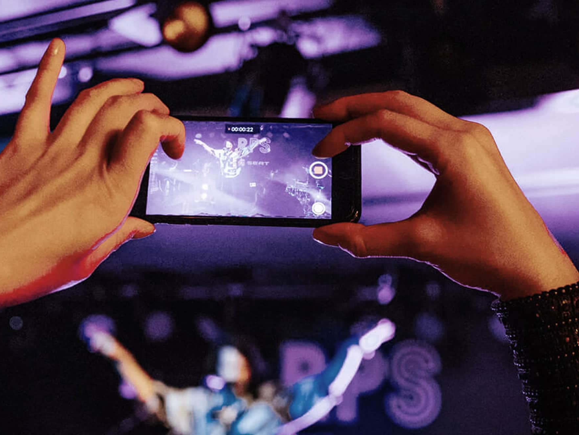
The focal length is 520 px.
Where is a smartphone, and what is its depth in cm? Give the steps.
Location: (251, 175)
Edges: (143, 179), (359, 174)
Apparent size = sqrt((359 - 143)^2 + (179 - 174)^2) = 216 px
Real size: about 14.0 cm
Depth = focal length * real size / apparent size = 520 * 14.0 / 216 = 33.7 cm
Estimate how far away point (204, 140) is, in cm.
34.6
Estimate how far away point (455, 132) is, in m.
0.240
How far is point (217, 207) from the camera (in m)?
0.331
